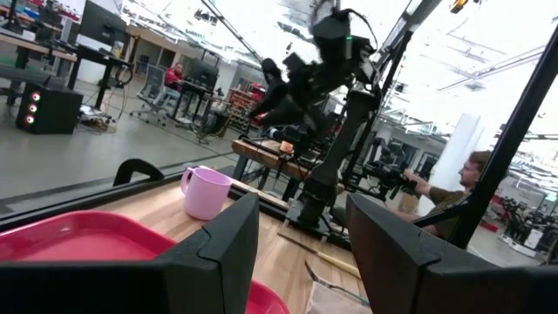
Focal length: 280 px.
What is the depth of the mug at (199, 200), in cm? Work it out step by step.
True size ≈ 11.3 cm
Endpoints: (194, 217), (210, 169)
Size in pixels = sqrt((210 - 194)^2 + (217 - 169)^2) = 51 px
Distance from the camera = focal length * true size / size in pixels = 280 * 11.3 / 51 = 62.0 cm
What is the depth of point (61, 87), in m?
3.037
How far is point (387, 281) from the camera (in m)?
0.074
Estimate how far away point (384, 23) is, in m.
3.580
